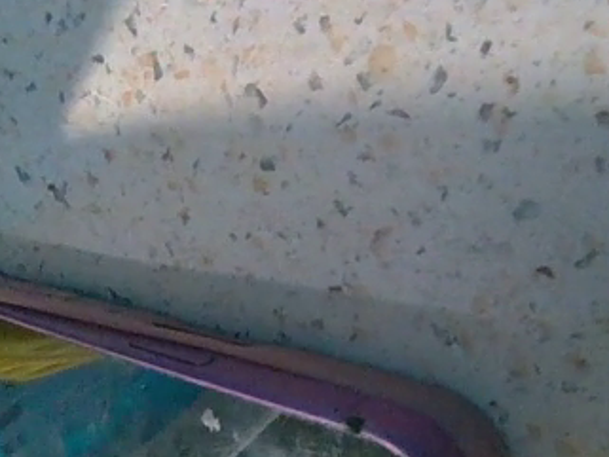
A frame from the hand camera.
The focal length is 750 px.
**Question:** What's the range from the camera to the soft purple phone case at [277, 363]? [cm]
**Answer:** 11.0

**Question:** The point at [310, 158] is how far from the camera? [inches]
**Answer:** 4.4

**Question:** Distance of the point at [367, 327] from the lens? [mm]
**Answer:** 110

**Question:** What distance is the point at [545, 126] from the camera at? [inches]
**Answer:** 3.5

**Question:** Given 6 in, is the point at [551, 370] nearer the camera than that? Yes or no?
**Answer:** yes

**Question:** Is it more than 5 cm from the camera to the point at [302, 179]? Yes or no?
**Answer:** yes

